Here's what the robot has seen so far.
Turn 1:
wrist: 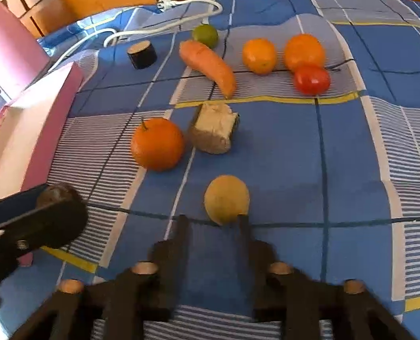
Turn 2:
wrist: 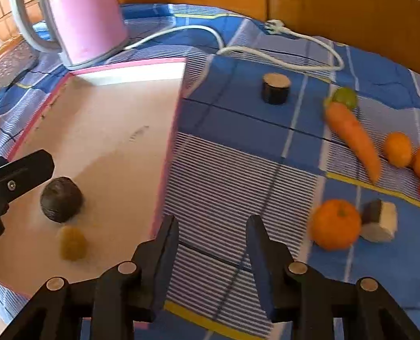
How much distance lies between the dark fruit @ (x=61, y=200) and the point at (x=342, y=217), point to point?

0.213 m

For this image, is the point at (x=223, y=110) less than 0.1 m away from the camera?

No

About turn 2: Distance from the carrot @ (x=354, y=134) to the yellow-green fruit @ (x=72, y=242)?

0.269 m

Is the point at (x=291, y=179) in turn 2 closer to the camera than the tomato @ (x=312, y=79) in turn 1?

No

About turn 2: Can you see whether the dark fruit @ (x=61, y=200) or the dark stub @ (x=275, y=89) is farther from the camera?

The dark stub

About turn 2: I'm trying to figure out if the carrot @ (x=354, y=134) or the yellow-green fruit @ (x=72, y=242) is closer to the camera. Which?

The yellow-green fruit

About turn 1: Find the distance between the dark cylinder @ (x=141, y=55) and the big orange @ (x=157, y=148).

0.175 m

